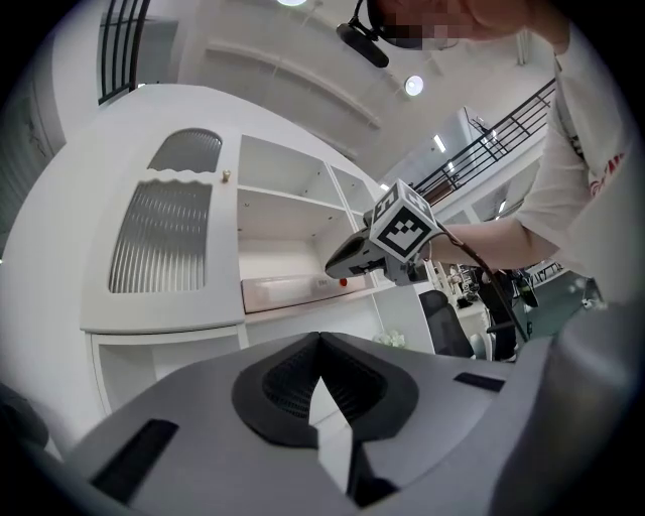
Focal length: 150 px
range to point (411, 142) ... 363.0 cm.
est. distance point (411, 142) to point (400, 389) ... 577.2 cm.
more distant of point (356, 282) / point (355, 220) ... Point (355, 220).
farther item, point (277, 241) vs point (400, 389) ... Point (277, 241).
